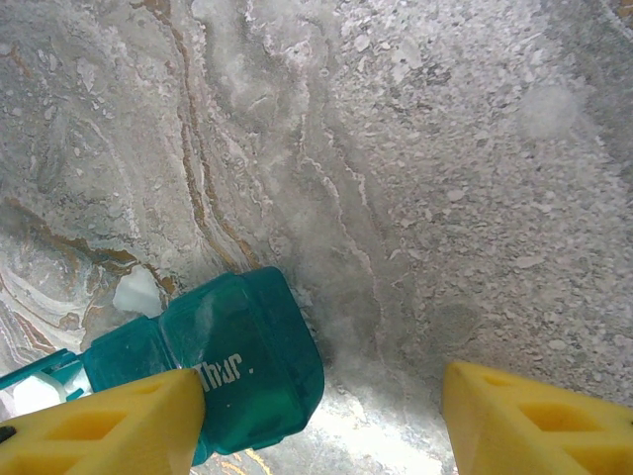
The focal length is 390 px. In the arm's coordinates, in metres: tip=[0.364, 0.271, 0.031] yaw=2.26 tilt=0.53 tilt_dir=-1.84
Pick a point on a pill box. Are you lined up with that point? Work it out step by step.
Pill box: pixel (242, 350)
Spot straight below the gripper: (322, 384)
Gap right in the image ≈ -0.015 m
Gap up in the image ≈ 0.010 m
Image right, in the arm's axes = (cos(yaw), sin(yaw)) = (cos(2.26), sin(2.26)) = (-0.636, 0.772)
Image up, in the arm's axes = (-sin(yaw), cos(yaw)) = (-0.772, -0.636)
Move = gap right × image right + gap up × image up = -0.015 × (-0.636, 0.772) + 0.010 × (-0.772, -0.636) = (0.002, -0.018) m
Target = tip + move = (0.364, 0.271) + (0.002, -0.018) = (0.366, 0.253) m
Length of the move = √(0.002² + (-0.018)²) = 0.018 m
Lined up (within 0.02 m)? 0.018 < 0.02, so yes
